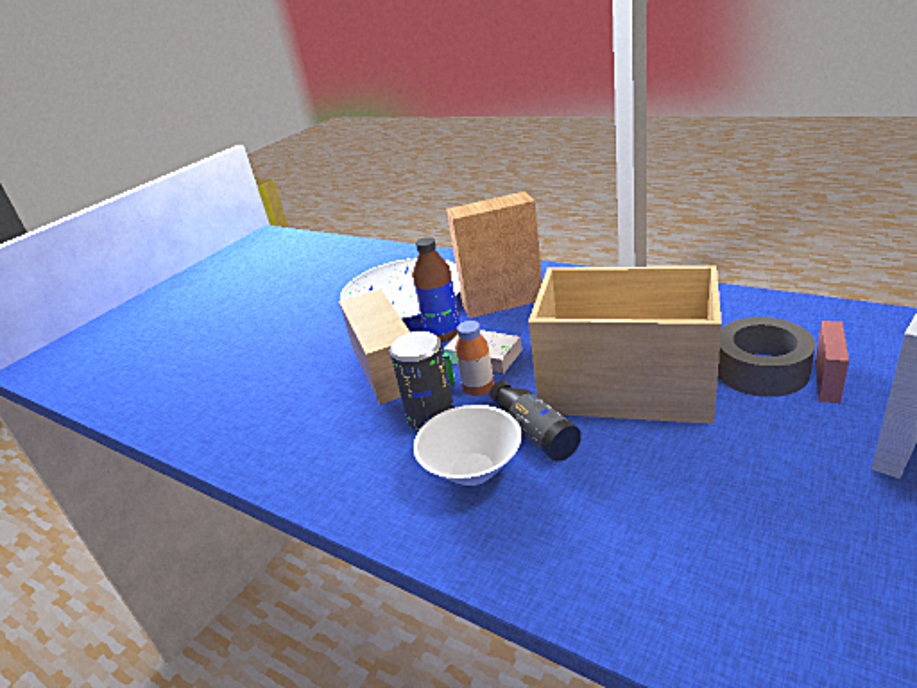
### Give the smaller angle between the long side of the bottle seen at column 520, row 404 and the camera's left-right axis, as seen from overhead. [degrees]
59 degrees.

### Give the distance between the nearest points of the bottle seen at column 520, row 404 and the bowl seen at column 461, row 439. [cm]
1.7 cm.

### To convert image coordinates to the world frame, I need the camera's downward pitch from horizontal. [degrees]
32 degrees.

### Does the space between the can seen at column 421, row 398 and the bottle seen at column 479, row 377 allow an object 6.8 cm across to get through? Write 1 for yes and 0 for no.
0

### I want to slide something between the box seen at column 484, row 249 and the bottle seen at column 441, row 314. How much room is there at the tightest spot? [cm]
2.5 cm.

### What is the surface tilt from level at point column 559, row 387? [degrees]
90 degrees.

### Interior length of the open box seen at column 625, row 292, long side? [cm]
20.2 cm.

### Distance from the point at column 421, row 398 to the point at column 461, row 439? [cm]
7.3 cm.

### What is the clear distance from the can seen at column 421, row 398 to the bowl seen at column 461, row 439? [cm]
2.5 cm.

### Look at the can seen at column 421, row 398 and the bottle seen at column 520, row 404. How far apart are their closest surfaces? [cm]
5.0 cm.

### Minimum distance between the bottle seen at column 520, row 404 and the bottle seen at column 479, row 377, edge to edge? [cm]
3.5 cm.

